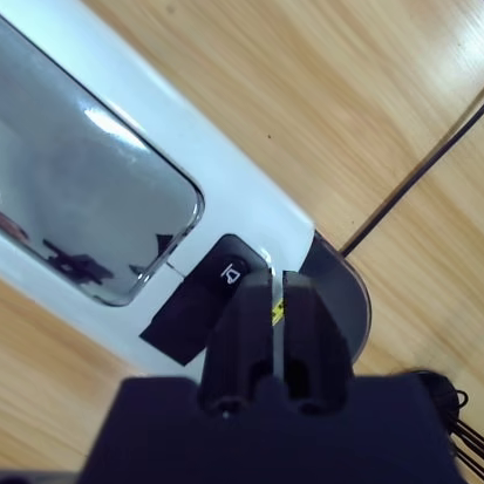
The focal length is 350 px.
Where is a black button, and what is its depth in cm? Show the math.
Location: (181, 328)
Edges: (163, 352), (247, 245)
Size in the image = √((247 − 163)² + (352 − 245)²) = 136 px
True size ≈ 4.7 cm
Depth = focal length × true size / size in the image = 350 × 4.7 / 136 = 12.1 cm
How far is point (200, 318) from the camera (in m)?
0.12
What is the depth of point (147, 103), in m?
0.11
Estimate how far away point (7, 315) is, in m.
0.31
